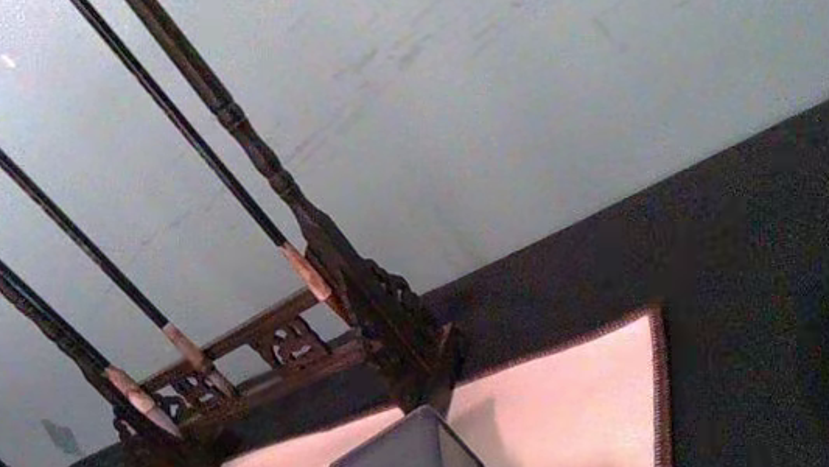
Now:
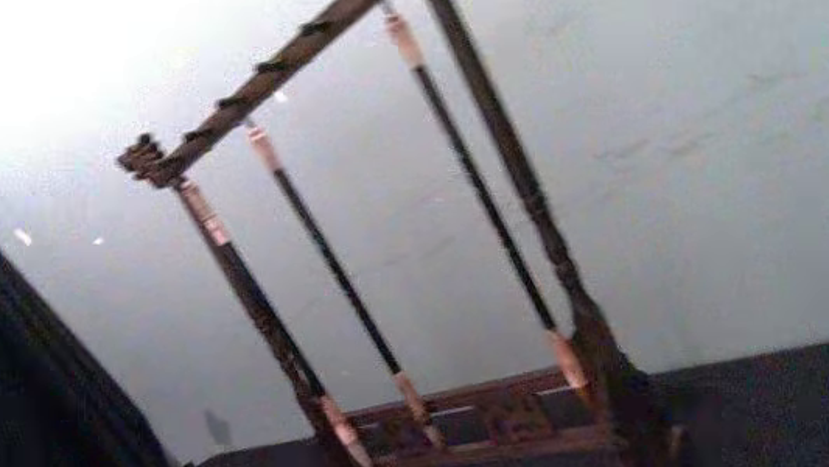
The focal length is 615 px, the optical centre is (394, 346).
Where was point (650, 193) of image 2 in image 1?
[394, 104]
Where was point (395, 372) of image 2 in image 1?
[162, 325]
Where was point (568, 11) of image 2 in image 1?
out of view
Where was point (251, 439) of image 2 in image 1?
[97, 440]
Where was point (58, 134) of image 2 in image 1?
out of view
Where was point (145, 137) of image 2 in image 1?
out of view
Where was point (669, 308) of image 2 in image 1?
[441, 217]
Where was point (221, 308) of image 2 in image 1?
hidden
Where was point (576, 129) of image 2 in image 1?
[308, 50]
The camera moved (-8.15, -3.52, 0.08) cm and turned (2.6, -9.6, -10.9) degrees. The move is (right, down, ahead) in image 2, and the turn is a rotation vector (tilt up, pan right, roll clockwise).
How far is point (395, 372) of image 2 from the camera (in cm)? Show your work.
Match in image 1: (162, 325)
Lens distortion: small
With the camera's turn undone = (162, 325) rotated by (-2.6, 9.6, 10.9) degrees = (279, 321)
Disparity in x = 279 − 395 = -116 px
Pixels from centre = 279 − 394 = -115 px
Depth = (focal length × move right − pixels from centre × move ahead) / disparity = (615 × (-8.15) − (-115) × 0.08) / (-116) = (-5012.25 − (-9.2)) / (-116) = -5003.05 / (-116) = 43.1 cm
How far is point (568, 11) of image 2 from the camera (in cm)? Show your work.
Match in image 1: out of view, so can't triangulate
Estimated depth ≈ 40.8 cm
